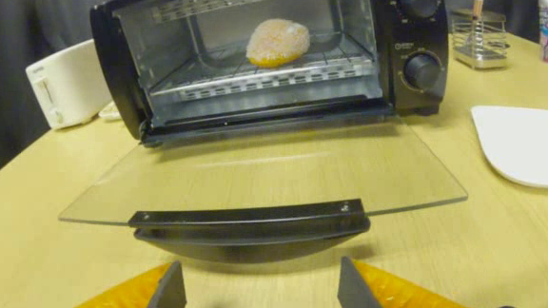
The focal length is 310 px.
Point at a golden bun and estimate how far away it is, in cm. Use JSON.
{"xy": [277, 43], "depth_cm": 32.3}
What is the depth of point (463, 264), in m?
0.15
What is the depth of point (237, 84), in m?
0.32
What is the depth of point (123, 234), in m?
0.24
